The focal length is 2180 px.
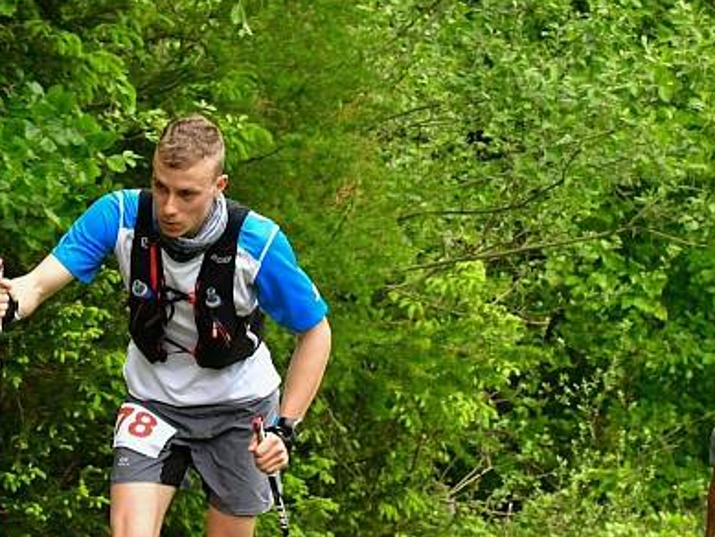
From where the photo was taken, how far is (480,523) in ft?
55.9

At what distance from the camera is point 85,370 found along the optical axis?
13.5m

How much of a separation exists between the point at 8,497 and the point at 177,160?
23.0 feet

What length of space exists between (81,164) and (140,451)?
467 centimetres

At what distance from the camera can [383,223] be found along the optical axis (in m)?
14.5

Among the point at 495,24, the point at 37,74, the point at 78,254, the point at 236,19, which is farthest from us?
the point at 495,24

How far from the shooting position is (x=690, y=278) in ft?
82.7

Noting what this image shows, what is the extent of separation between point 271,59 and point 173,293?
22.2ft

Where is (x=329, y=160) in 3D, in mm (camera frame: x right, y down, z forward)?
(-179, -696, 14150)

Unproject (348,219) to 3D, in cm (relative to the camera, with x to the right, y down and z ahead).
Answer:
(-6, -32, 1430)

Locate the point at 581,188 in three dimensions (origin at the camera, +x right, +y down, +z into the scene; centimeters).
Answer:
(179, -64, 1762)

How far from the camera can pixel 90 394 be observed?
13.5 m

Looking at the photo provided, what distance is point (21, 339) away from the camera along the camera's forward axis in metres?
13.3

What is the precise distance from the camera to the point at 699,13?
2168 centimetres

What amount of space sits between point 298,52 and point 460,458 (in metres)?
5.63

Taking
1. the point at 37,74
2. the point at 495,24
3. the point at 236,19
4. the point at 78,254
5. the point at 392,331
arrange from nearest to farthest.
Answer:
the point at 78,254
the point at 236,19
the point at 37,74
the point at 392,331
the point at 495,24

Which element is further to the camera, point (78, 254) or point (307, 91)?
point (307, 91)

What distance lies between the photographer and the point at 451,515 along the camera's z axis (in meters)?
17.2

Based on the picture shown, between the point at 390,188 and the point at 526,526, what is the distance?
396 centimetres

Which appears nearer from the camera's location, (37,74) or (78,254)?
(78,254)

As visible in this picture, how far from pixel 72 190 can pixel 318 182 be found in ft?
7.95

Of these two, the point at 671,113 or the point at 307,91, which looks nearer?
the point at 307,91

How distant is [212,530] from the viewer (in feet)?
24.8
